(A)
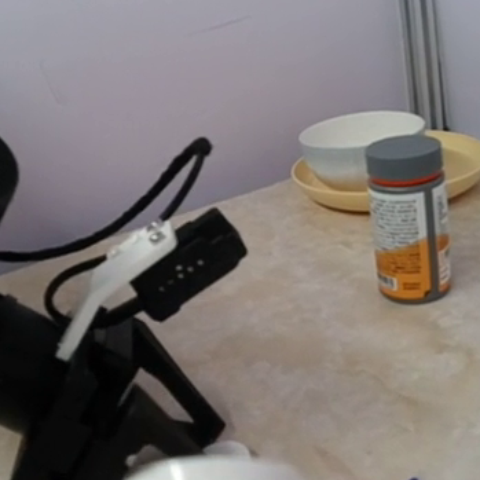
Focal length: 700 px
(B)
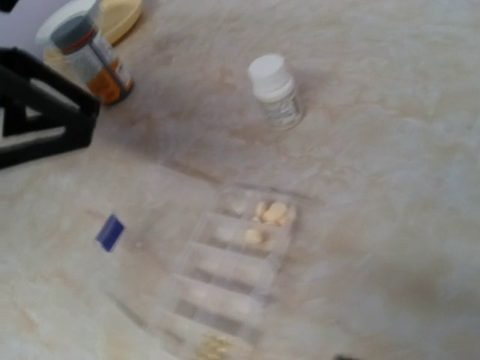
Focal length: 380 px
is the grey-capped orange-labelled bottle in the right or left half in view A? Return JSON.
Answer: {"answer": "right"}
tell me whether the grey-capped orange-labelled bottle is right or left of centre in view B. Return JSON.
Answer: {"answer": "left"}
